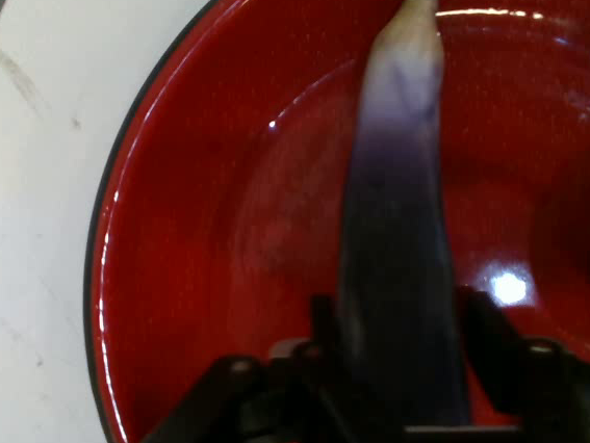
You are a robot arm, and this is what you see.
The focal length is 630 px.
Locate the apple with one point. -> not found
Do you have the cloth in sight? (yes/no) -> no
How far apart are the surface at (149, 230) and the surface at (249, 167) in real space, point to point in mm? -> 42
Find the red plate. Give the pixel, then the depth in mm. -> (212, 228), 221 mm
